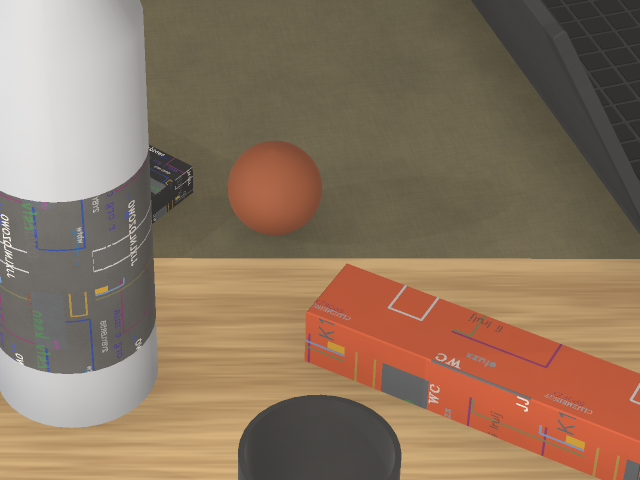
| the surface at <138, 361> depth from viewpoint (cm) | 103 |
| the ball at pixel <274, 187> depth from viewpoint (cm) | 112 |
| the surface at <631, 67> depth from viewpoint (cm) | 127 |
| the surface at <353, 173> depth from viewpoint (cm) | 120 |
